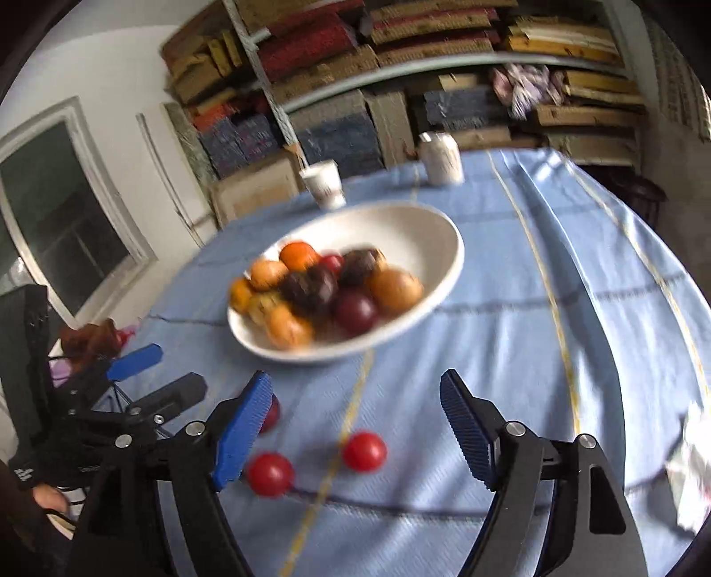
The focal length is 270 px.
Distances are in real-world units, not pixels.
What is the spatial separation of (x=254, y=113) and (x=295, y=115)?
369mm

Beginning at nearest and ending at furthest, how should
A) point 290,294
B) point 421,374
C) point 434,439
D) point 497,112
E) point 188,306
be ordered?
1. point 434,439
2. point 421,374
3. point 290,294
4. point 188,306
5. point 497,112

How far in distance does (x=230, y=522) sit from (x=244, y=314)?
206mm

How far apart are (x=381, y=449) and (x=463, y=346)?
100 mm

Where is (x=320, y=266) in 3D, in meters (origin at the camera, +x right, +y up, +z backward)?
(-0.030, 0.029, -0.218)

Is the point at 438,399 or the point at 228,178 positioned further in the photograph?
the point at 228,178

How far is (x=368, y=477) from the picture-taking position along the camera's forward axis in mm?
145

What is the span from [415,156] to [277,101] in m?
0.756

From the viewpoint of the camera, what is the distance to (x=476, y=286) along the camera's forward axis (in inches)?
9.29

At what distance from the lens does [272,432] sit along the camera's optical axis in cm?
19.0

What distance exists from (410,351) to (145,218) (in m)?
1.518

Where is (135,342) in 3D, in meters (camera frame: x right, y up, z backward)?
(-0.420, -0.076, -0.389)

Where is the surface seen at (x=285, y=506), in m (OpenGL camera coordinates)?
(-0.048, -0.136, -0.141)

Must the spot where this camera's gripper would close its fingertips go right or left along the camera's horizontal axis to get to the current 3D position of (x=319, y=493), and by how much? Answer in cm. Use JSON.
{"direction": "left", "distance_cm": 2.6}

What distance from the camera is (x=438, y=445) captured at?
0.485 ft

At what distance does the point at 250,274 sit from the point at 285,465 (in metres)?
0.186

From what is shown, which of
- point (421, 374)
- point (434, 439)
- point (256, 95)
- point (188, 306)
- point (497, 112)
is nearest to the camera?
point (434, 439)

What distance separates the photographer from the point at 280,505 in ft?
0.467

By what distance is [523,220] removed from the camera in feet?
0.939

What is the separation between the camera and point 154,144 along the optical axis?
101.6cm

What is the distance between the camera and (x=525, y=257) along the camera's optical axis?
241 mm

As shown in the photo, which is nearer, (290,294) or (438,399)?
(438,399)

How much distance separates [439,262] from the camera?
0.254 meters

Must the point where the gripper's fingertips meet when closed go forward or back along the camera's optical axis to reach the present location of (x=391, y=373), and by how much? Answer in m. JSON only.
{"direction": "forward", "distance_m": 0.072}

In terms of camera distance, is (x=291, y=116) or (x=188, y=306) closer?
(x=188, y=306)

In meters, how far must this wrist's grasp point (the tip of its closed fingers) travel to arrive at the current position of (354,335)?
0.082

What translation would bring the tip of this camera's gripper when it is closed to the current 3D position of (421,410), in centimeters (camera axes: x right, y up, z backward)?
(4.2, -3.6, -4.1)
